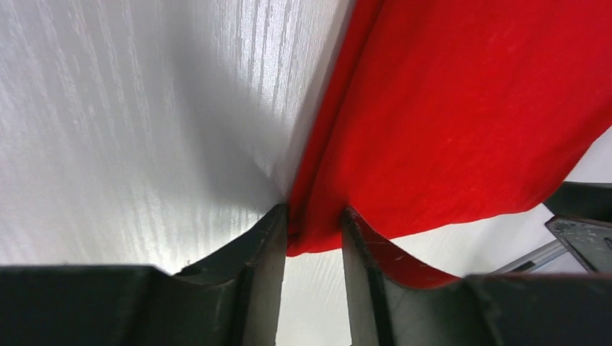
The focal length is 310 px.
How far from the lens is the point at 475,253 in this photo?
35.2cm

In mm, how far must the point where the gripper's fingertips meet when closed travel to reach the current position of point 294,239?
17

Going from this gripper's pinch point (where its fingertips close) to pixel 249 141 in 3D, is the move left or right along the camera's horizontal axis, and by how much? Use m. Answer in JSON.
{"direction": "left", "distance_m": 0.023}

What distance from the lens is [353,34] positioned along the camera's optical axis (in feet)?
0.353

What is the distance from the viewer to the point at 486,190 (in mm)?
215

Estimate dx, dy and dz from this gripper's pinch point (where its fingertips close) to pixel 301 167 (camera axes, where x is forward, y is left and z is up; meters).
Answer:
(-0.013, 0.004, 0.022)

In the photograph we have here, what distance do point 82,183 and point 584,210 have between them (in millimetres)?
383

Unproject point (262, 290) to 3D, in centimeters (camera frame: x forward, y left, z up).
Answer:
(7.9, 1.2, -3.0)

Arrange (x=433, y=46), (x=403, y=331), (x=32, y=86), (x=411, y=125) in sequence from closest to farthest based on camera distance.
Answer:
1. (x=403, y=331)
2. (x=32, y=86)
3. (x=433, y=46)
4. (x=411, y=125)

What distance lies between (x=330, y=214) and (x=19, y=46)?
4.76 inches

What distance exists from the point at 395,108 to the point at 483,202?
0.455 feet

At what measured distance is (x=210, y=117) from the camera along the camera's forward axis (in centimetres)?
10.4

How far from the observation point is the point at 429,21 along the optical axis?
112 millimetres

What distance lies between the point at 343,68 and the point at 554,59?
12.6 centimetres

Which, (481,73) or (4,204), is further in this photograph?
(481,73)

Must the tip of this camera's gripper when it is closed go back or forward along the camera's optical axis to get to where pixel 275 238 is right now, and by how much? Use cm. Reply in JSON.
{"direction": "back", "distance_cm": 4.5}

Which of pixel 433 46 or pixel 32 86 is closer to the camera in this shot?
pixel 32 86

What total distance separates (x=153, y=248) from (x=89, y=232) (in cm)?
2.4

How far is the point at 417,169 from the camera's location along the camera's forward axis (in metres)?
0.165

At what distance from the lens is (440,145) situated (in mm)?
162

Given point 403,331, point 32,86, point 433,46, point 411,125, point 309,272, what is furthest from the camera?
point 309,272

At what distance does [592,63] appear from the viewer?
0.179 metres

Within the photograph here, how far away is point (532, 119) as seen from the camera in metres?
0.188

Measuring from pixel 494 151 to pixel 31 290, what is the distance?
21.4 cm

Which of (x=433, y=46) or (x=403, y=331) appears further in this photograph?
(x=433, y=46)

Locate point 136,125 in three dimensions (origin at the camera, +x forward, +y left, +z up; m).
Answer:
(0.094, 0.053, 0.014)

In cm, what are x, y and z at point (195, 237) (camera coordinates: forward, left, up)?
(13.3, 5.0, -2.8)
